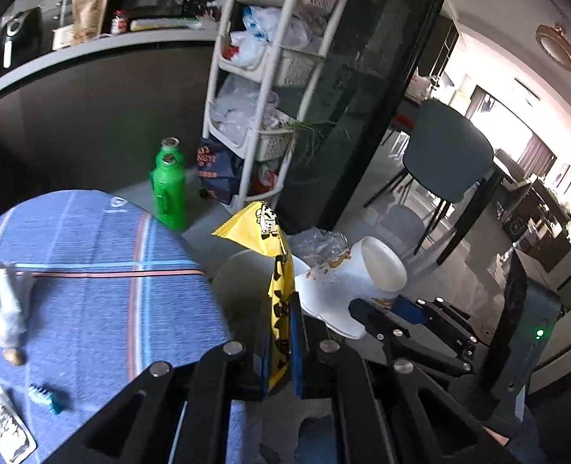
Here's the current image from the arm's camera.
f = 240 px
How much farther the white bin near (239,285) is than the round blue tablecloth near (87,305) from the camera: 278mm.
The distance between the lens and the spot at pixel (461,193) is 1074mm.
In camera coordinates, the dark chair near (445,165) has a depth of 1048mm.
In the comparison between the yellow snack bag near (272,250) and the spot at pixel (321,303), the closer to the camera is the yellow snack bag near (272,250).
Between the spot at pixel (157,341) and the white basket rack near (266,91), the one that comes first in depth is the spot at pixel (157,341).
